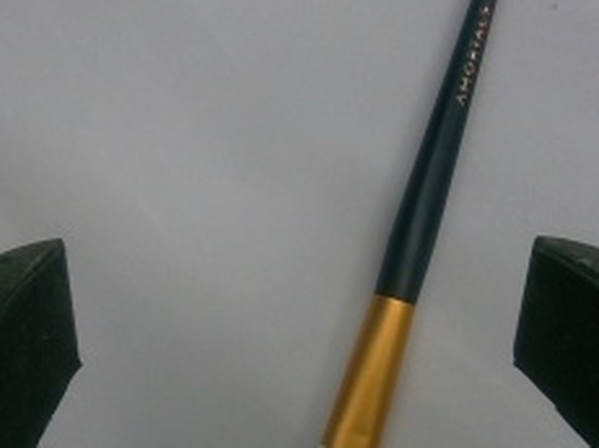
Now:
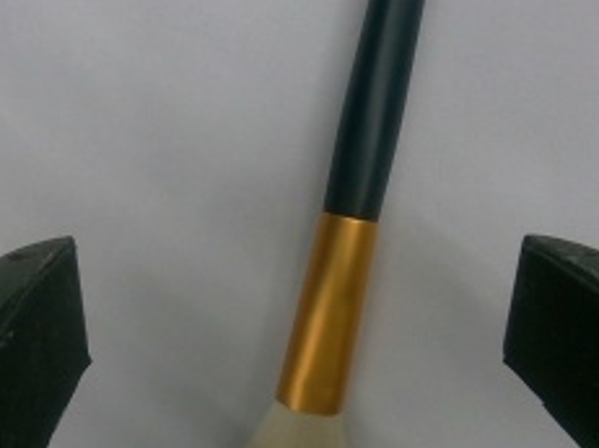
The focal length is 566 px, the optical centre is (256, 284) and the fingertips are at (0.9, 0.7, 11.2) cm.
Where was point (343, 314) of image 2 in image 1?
[385, 375]
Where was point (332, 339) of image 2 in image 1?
[374, 395]
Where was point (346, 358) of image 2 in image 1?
[384, 413]
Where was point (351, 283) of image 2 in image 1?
[394, 351]
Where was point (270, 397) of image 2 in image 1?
[316, 443]
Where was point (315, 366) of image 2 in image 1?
[358, 415]
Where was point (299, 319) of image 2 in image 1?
[347, 379]
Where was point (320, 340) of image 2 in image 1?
[364, 395]
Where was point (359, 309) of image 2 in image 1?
[398, 373]
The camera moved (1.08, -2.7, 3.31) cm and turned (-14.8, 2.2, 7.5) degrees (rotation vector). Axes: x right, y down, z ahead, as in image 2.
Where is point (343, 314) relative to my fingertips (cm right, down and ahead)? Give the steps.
In image 1: (385, 375)
Lens distortion: small
With the camera's turn undone = (385, 375) rotated by (14.8, -2.2, -7.5) degrees = (363, 212)
Shift in y = 212 - 314 = -102 px
Pixels from centre = 212 - 284 = -72 px
Depth = (focal length × move down - pixels from centre × move ahead) / shift = (566 × (-2.7) - (-72) × 3.31) / (-102) = (-1528.2 - (-238.32)) / (-102) = -1289.88 / (-102) = 12.6 cm
Right of the camera = (x - centre x) × depth / focal length = (343 - 256) × 12.6 / 566 = 1.9 cm
Down from the camera = (y - centre y) × depth / focal length = (314 - 284) × 12.6 / 566 = 0.7 cm
Offset = (right, down, depth) - fingertips = (1.9, 0.7, 12.6) - (0.9, 0.7, 11.2) = (1.0, 0.0, 1.4) cm
Would the fingertips close on that exact spot? maybe
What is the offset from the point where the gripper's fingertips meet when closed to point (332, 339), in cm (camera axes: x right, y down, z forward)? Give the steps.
In image 1: (374, 395)
Lens distortion: small
With the camera's turn undone = (374, 395) rotated by (14.8, -2.2, -7.5) degrees = (354, 233)
Shift in y = 233 - 339 = -106 px
Pixels from centre = 233 - 284 = -51 px
Depth = (focal length × move down - pixels from centre × move ahead) / shift = (566 × (-2.7) - (-51) × 3.31) / (-106) = (-1528.2 - (-168.81)) / (-106) = -1359.39 / (-106) = 12.8 cm
Right of the camera = (x - centre x) × depth / focal length = (332 - 256) × 12.8 / 566 = 1.7 cm
Down from the camera = (y - centre y) × depth / focal length = (339 - 284) × 12.8 / 566 = 1.2 cm
Offset = (right, down, depth) - fingertips = (1.7, 1.2, 12.8) - (0.9, 0.7, 11.2) = (0.8, 0.5, 1.6) cm
Would the fingertips close on that exact spot? maybe
